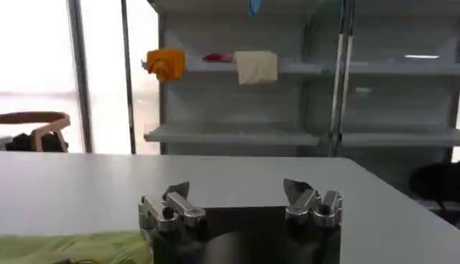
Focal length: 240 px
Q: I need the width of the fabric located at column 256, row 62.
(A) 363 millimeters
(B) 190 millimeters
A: B
